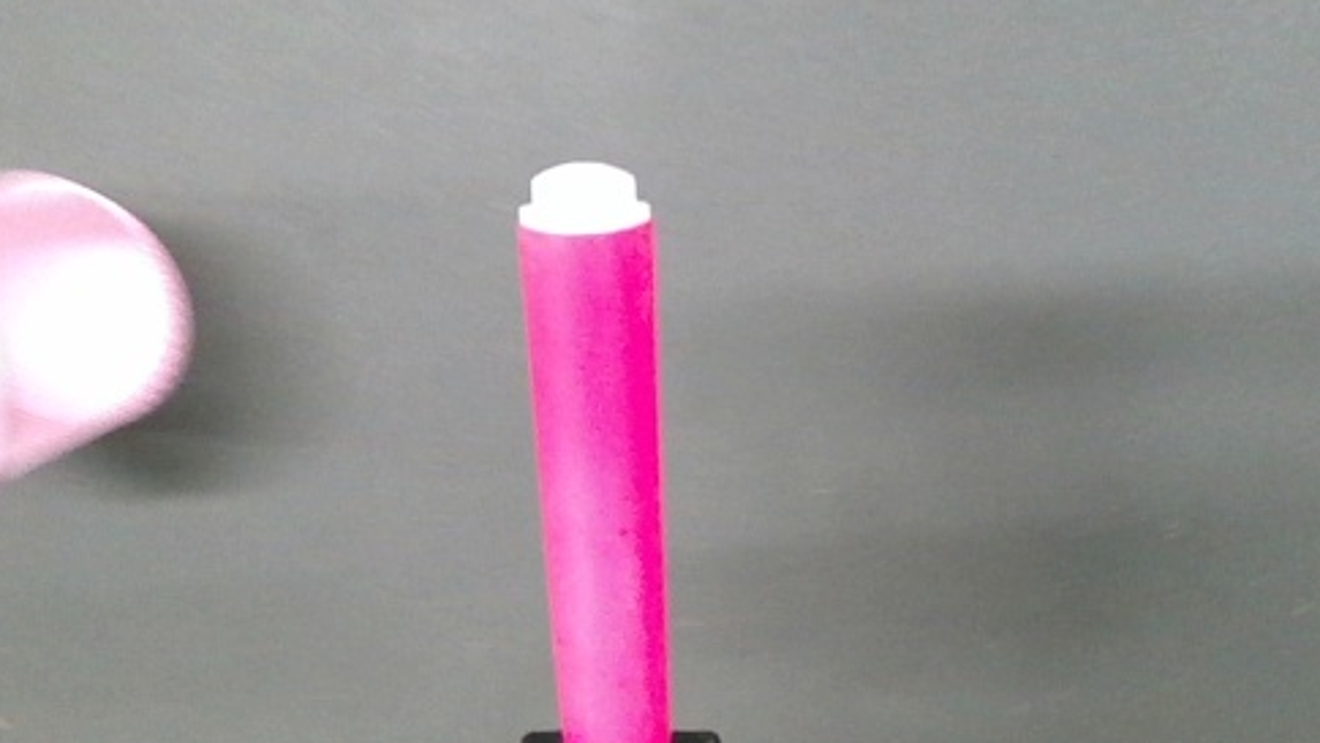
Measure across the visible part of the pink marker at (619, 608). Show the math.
True span ≈ 1.4 cm
Endpoints: (551, 611), (666, 607)
Span in pixels = √((666 - 551)² + (611 - 607)²) = 115 px
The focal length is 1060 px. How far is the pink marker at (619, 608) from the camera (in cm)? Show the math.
Distance from the camera = focal length × true span / span in pixels = 1060 × 1.4 / 115 = 12.9 cm
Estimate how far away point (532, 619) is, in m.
0.364
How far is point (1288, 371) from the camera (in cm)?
32.4
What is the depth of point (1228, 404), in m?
0.328
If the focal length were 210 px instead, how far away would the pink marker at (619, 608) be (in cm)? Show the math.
Distance from the camera = focal length × true span / span in pixels = 210 × 1.4 / 115 = 2.6 cm
